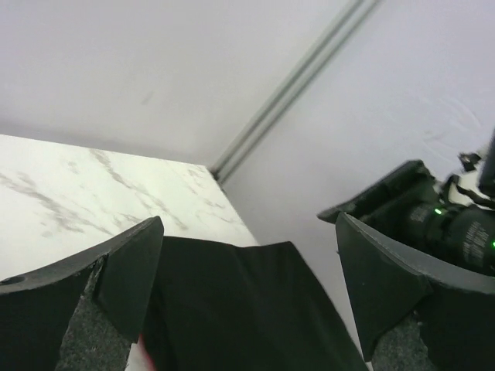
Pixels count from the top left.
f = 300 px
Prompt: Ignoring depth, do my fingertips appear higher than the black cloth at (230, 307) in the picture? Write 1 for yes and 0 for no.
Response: 1.

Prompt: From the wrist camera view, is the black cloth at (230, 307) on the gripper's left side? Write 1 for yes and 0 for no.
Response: 1

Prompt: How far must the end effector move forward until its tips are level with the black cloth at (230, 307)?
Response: 0.8 centimetres.

